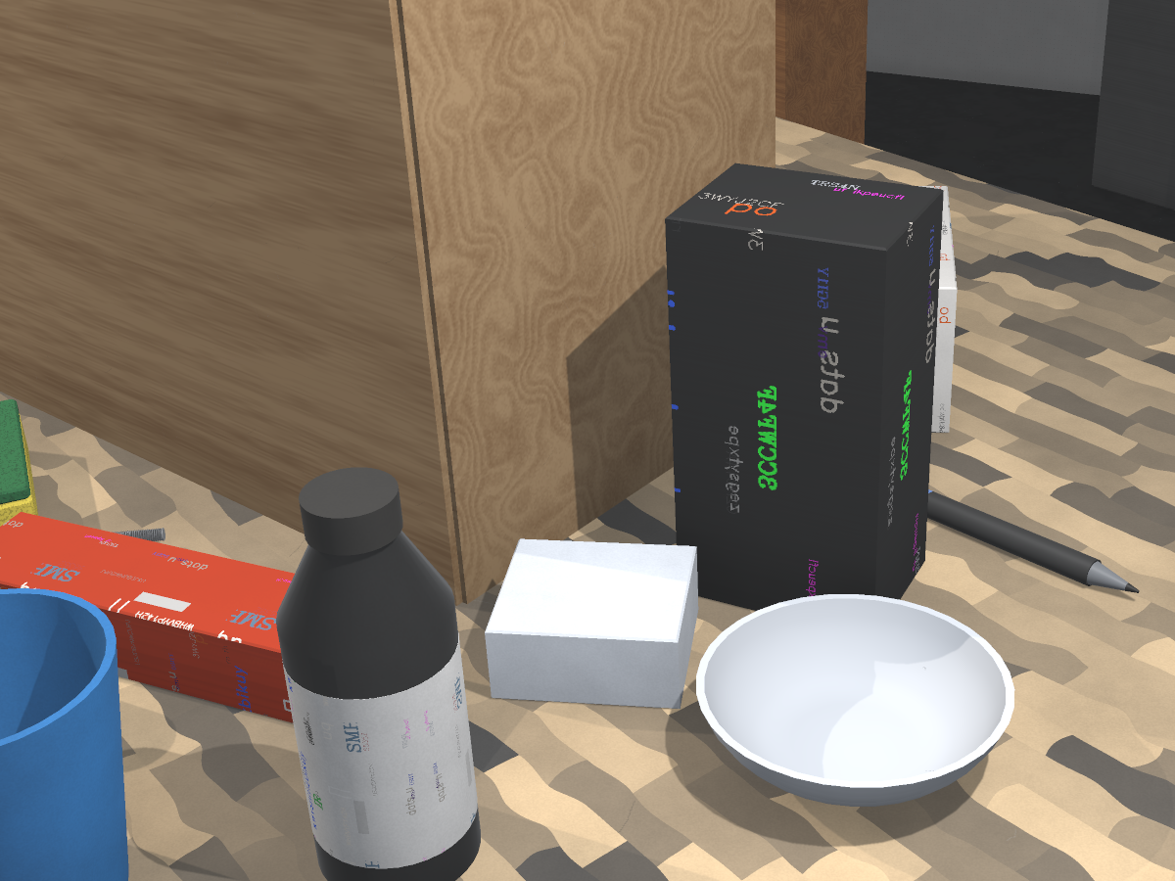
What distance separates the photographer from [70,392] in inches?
33.23

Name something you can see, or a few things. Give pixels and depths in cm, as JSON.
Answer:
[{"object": "box", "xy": [803, 382], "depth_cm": 61.8}]

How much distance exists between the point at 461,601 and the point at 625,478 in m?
0.105

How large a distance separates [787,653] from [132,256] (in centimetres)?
34.6

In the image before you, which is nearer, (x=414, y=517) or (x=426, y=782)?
(x=426, y=782)

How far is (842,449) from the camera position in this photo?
0.623 meters

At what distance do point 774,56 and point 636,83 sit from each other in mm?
98

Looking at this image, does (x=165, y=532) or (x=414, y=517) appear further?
(x=165, y=532)

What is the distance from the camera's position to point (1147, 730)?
60.2 cm

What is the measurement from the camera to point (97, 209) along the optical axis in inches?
29.73

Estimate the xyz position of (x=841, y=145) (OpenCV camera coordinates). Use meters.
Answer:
(0.176, -0.205, 1.163)

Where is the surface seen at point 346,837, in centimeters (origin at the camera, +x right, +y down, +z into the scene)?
(-7.7, 12.7, 53.7)

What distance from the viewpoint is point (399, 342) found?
0.648 m

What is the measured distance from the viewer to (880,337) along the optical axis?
1.948 ft

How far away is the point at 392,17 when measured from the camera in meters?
0.577

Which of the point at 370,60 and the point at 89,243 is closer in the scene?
the point at 370,60

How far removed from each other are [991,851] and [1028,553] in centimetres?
17.4

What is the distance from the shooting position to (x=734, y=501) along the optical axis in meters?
0.659
